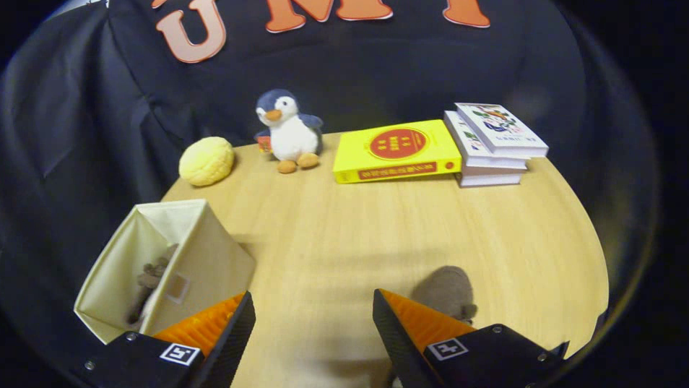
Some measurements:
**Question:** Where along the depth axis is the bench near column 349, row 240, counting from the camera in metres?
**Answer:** Roughly 0.389 m

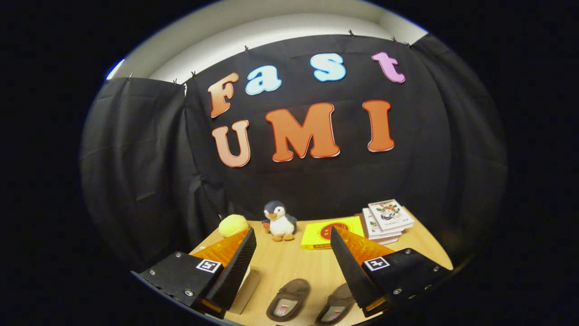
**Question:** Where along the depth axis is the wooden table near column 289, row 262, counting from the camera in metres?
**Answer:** Roughly 0.462 m

